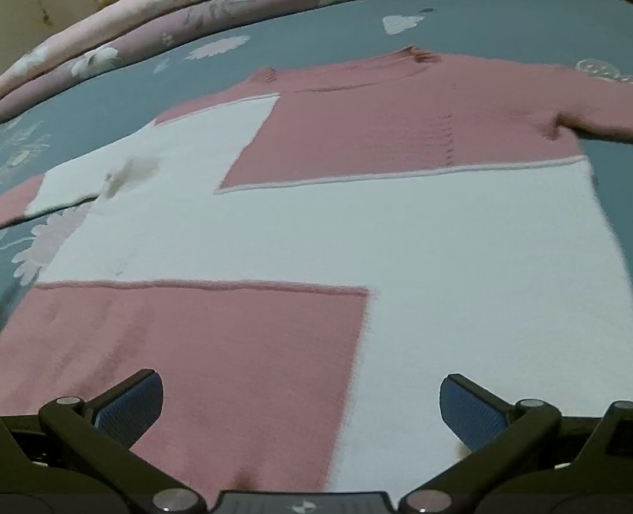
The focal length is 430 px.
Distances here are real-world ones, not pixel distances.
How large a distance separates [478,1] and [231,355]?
82.0 centimetres

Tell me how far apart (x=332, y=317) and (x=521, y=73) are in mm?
340

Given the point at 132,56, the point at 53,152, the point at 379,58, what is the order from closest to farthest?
the point at 379,58 → the point at 53,152 → the point at 132,56

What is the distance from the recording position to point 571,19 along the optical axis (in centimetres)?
53.9

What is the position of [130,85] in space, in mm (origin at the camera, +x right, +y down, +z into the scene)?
(-390, -367, 801)

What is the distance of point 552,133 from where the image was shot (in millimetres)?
287

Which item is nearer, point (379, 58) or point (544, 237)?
point (544, 237)

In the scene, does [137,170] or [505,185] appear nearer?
[505,185]

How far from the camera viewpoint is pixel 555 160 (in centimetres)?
25.9

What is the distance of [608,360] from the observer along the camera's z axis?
15.7 cm

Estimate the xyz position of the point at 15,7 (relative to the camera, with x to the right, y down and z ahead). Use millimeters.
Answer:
(-1783, -1531, 1784)

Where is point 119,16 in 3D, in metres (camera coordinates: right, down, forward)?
(-0.570, -0.717, 1.030)

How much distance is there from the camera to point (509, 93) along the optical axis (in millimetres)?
349

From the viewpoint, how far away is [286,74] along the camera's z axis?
524mm

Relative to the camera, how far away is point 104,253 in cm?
32.5

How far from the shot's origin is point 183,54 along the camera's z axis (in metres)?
0.88

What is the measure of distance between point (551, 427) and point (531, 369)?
0.348 feet

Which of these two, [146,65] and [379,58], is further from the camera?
[146,65]

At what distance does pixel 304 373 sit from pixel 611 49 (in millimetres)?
572

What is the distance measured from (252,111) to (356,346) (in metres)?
0.34

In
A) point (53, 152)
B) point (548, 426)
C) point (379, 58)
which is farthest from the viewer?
point (53, 152)

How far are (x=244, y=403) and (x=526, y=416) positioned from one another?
146 millimetres

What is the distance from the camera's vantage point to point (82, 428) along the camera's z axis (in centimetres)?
7.2
